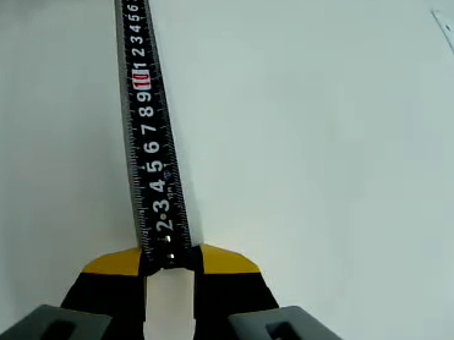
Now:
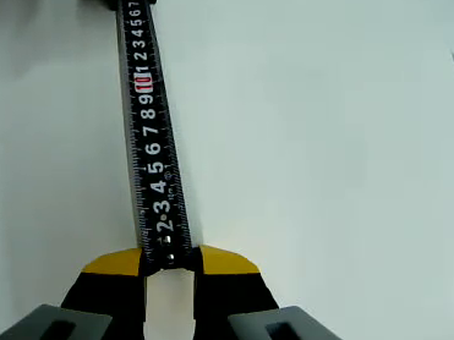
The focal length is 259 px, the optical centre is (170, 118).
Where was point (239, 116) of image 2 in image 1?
[221, 38]
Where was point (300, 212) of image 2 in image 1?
[285, 120]
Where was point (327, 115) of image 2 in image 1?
[303, 42]
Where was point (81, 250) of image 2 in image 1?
[76, 159]
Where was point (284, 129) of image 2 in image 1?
[263, 49]
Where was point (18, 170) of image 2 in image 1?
[22, 94]
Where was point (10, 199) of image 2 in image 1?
[11, 122]
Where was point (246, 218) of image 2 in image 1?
[233, 122]
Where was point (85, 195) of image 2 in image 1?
[82, 107]
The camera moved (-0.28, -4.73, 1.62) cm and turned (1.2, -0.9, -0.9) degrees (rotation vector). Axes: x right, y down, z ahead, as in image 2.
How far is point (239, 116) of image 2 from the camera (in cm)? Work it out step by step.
Same point in image 1: (221, 38)
Lens distortion: small
With the camera's turn undone = (221, 38) rotated by (-1.2, 0.9, 0.9) degrees = (226, 44)
Parallax in y = 44 - 116 = -72 px
Pixels from centre = 44 - 118 = -74 px
Depth = (focal length * move down - pixels from centre * move ahead) / parallax = (259 * (-4.73) - (-74) * 1.62) / (-72) = (-1225.07 - (-119.88)) / (-72) = -1105.19 / (-72) = 15.3 cm
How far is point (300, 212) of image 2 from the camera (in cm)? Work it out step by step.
Same point in image 1: (285, 120)
Lens distortion: too large to triangulate
Depth by eye: about 12.6 cm
